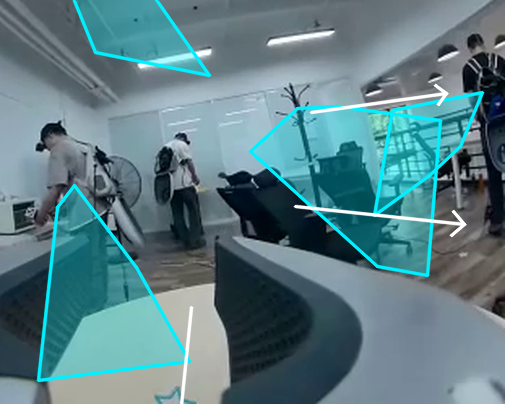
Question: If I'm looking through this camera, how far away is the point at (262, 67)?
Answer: 4.59 m

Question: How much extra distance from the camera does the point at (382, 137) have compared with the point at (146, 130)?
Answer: 1.59 m

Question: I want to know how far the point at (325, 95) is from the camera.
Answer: 4.97 m

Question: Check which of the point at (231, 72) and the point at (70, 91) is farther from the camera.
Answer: the point at (231, 72)

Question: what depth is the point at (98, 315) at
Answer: 0.63 m

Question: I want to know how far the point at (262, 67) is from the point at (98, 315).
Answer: 5.01 m

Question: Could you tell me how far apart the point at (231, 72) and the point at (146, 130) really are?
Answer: 2.08 m

